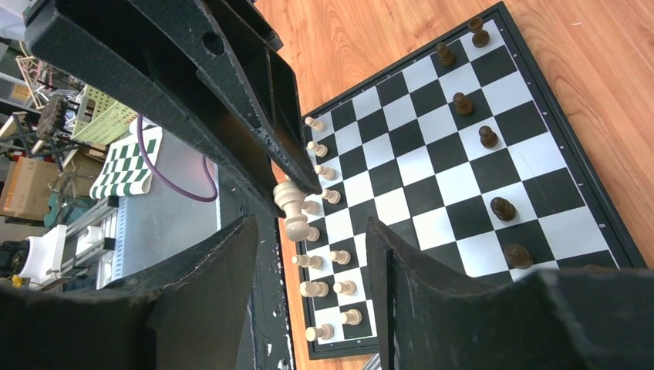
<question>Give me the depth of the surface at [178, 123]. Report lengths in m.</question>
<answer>The depth is 0.147 meters.</answer>
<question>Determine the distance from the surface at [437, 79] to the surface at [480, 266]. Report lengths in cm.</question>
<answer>My estimate is 20.4 centimeters.</answer>
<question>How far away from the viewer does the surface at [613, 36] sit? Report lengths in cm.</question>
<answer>I'd say 29.9 centimeters.</answer>
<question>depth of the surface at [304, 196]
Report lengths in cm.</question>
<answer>It's roughly 16.1 centimeters from the lens.</answer>
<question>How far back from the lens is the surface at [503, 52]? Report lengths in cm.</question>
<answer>Its depth is about 33.3 centimeters.</answer>
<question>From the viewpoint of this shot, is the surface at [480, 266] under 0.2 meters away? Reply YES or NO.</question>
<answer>NO</answer>
